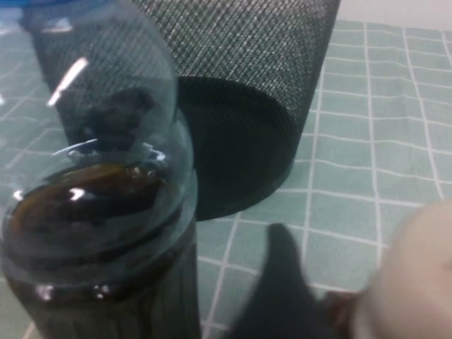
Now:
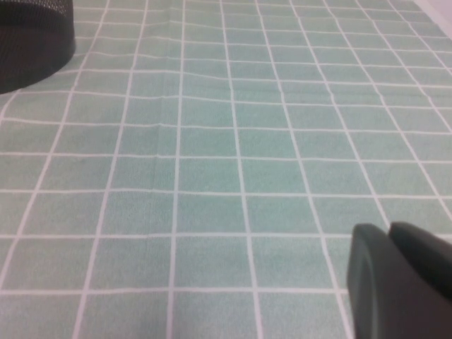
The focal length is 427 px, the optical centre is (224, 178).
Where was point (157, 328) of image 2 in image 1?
out of view
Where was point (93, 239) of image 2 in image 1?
out of view
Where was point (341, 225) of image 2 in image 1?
out of view
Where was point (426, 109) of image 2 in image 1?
out of view
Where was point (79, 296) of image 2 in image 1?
out of view
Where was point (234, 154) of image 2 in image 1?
out of view
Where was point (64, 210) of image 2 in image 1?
out of view
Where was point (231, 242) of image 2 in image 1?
out of view
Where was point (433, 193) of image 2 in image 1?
out of view
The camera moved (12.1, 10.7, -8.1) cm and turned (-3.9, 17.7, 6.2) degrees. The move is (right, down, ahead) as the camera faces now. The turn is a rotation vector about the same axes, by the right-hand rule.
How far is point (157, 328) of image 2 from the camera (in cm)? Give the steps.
Same point in image 1: out of view, so can't triangulate
Estimated depth ≈ 25.7 cm
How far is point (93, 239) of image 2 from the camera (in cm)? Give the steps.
Same point in image 1: out of view, so can't triangulate
Estimated depth ≈ 30.8 cm
